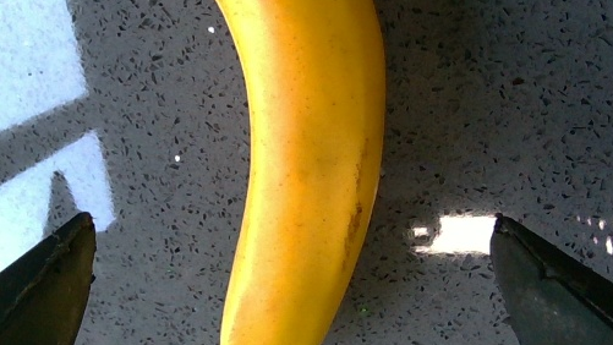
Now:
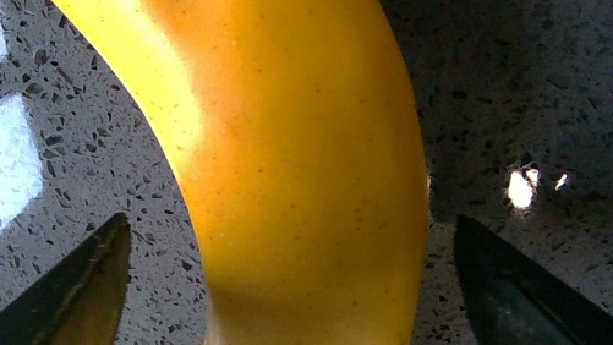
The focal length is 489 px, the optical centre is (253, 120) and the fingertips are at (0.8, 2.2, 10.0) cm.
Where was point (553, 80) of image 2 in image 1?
out of view
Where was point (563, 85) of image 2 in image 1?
out of view
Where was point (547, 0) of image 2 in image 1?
out of view
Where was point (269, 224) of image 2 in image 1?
[282, 51]
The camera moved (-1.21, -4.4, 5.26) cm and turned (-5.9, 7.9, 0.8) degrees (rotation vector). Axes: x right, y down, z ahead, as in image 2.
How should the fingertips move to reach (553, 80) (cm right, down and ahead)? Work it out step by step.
Same point in image 1: out of view, so can't triangulate
Estimated depth ≈ 9.2 cm
Right of the camera = (x − centre x) × depth / focal length = (553 − 253) × 9.2 / 489 = 5.6 cm
Down from the camera = (y − centre y) × depth / focal length = (80 − 120) × 9.2 / 489 = -0.8 cm
From the fingertips = (right, down, depth) − fingertips = (5.6, -0.8, 9.2) − (0.8, 2.2, 10.0) = (4.8, -3.0, -0.8) cm
Between the fingers? no
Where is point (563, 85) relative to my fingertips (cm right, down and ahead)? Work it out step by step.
Same point in image 1: out of view, so can't triangulate
Estimated depth ≈ 9.2 cm
Right of the camera = (x − centre x) × depth / focal length = (563 − 253) × 9.2 / 489 = 5.8 cm
Down from the camera = (y − centre y) × depth / focal length = (85 − 120) × 9.2 / 489 = -0.7 cm
From the fingertips = (right, down, depth) − fingertips = (5.8, -0.7, 9.2) − (0.8, 2.2, 10.0) = (5.0, -2.9, -0.8) cm
Between the fingers? no
